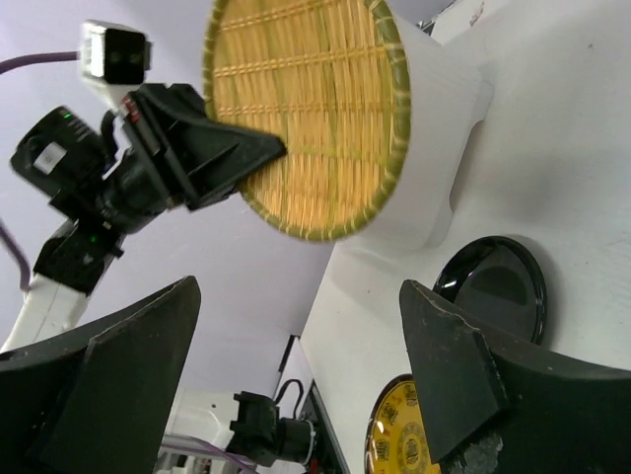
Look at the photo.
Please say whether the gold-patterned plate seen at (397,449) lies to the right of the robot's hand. Yes
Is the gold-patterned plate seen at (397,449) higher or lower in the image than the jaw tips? Lower
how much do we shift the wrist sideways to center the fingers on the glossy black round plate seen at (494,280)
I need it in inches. 7 to the right
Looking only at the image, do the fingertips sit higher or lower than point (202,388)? Higher
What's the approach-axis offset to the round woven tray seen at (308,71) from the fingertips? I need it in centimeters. 14
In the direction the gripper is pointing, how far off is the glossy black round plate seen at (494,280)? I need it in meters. 0.12
